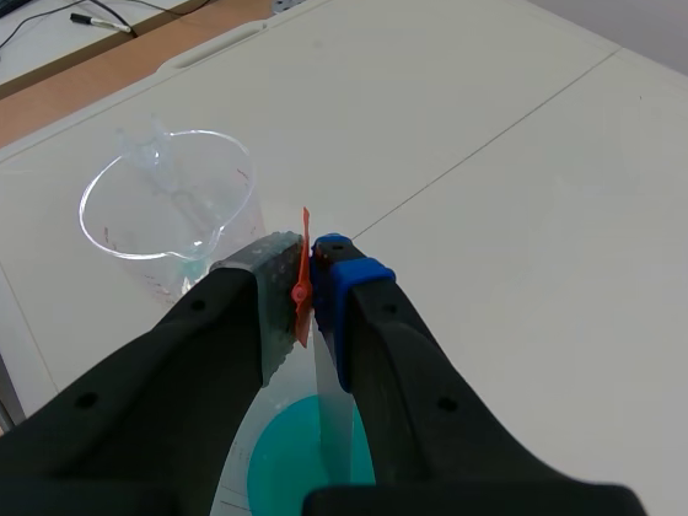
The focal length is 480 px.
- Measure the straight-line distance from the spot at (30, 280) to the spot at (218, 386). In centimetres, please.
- around 32.3 centimetres
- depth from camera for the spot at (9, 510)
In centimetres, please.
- around 4.3 centimetres
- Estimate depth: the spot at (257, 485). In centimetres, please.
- around 24.1 centimetres
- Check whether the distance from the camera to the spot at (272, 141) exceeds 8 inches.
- yes
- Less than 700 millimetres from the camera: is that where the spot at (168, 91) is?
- yes
